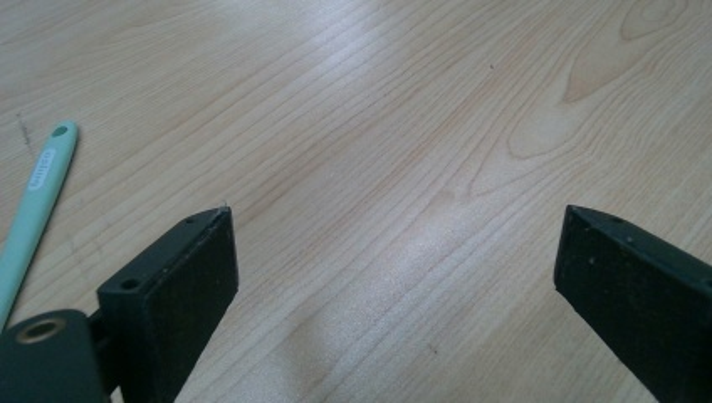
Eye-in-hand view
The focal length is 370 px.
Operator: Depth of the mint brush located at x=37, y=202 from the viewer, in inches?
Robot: ~6.4 inches.
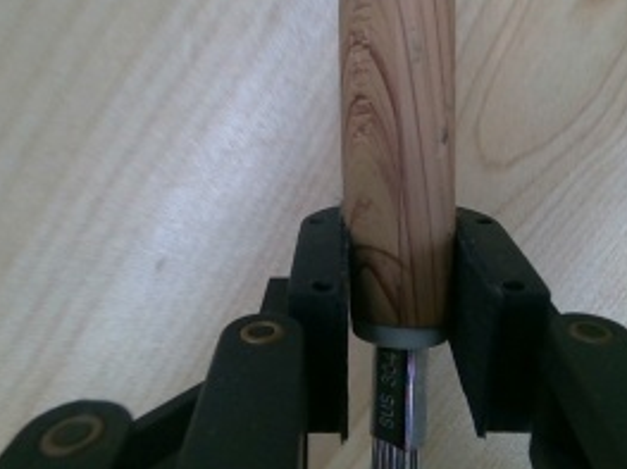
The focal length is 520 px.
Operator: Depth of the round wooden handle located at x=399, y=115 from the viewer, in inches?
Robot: ~3.2 inches.
